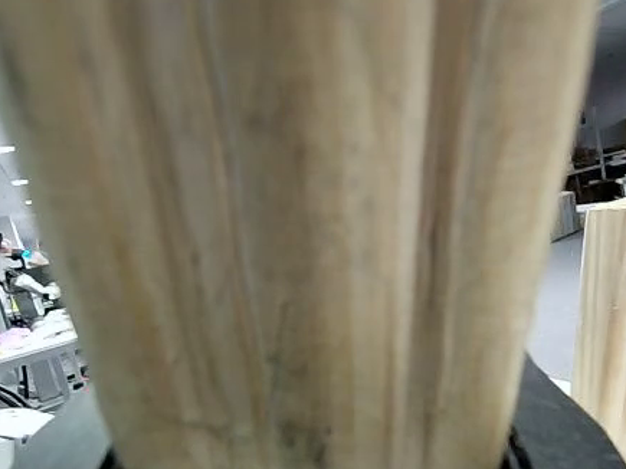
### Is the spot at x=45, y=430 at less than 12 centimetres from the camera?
Yes

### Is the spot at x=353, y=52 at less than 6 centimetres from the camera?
Yes

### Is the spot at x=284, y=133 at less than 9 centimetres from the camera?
Yes

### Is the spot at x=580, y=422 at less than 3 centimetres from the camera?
No

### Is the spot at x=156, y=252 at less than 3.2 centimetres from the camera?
No

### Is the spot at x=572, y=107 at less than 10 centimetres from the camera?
Yes

